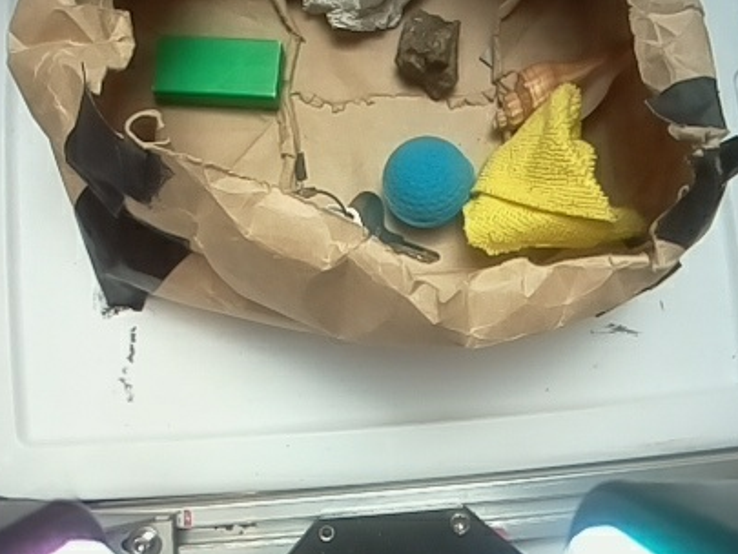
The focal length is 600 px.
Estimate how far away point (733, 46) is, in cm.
30.4
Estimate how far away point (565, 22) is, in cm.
29.4
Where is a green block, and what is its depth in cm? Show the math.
Pixel: (219, 71)
Edges: (156, 69), (285, 75)
Apparent size = √((285 − 156)² + (75 − 69)²) = 129 px
Actual size ≈ 6.5 cm
Depth = focal length × actual size ÷ apparent size = 600 × 6.5 ÷ 129 = 30.2 cm
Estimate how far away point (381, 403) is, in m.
0.293
